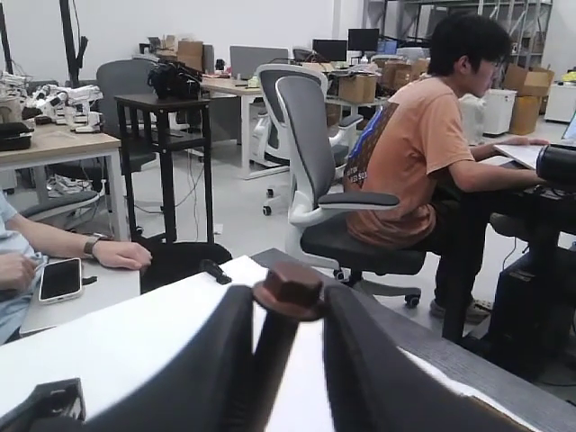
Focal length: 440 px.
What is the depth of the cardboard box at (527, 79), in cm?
533.3
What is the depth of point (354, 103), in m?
3.376
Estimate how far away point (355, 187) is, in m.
1.566
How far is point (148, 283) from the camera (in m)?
0.993
